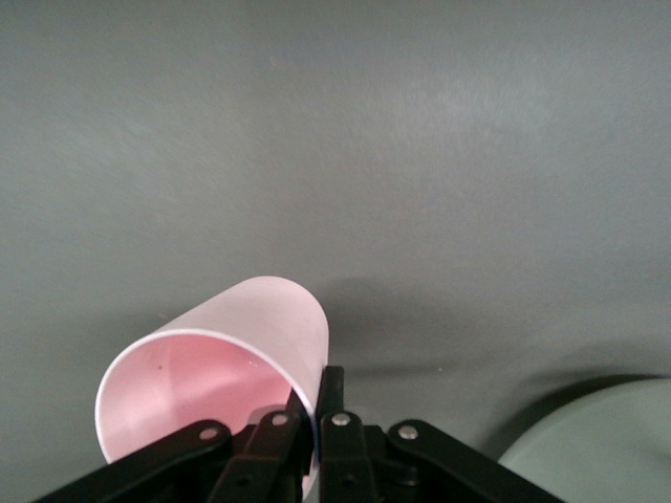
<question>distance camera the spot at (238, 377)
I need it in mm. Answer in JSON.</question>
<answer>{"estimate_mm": 224}</answer>
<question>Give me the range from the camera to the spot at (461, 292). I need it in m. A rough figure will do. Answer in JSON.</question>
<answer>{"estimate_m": 0.25}</answer>
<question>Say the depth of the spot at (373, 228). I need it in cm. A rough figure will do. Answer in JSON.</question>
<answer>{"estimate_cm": 25}</answer>
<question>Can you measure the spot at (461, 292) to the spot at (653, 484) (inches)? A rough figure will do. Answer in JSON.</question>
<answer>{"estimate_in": 5}</answer>
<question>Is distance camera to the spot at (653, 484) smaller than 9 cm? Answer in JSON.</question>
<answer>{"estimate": false}</answer>
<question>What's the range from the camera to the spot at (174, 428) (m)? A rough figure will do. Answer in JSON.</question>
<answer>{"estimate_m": 0.18}</answer>
